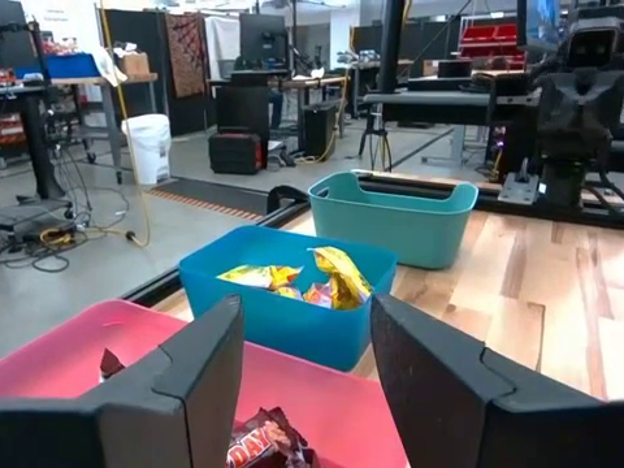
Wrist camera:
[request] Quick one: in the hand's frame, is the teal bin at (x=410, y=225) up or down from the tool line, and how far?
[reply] 9.7 centimetres down
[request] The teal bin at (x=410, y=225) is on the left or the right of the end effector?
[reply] Right
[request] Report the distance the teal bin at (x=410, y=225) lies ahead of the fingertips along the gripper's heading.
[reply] About 36.6 centimetres
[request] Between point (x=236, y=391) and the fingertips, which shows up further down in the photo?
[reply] Point (x=236, y=391)
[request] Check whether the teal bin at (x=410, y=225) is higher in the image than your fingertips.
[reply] Yes
